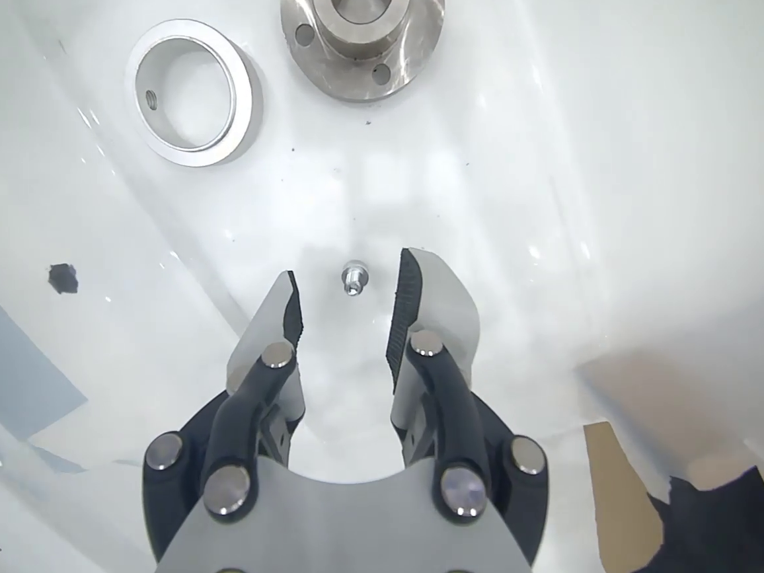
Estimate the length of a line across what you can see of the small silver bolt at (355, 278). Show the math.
Actual span ≈ 1.7 cm
Opposite edges: (351, 261), (359, 293)
Apparent span = √((359 - 351)² + (293 - 261)²) = 33 px
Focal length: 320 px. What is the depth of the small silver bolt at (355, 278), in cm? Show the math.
Distance from the camera = focal length × actual span / apparent span = 320 × 1.7 / 33 = 16.5 cm
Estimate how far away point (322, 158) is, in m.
0.15
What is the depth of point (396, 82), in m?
0.13
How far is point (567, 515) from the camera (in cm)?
21.6
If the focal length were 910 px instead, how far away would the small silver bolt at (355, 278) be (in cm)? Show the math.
Distance from the camera = focal length × actual span / apparent span = 910 × 1.7 / 33 = 46.9 cm
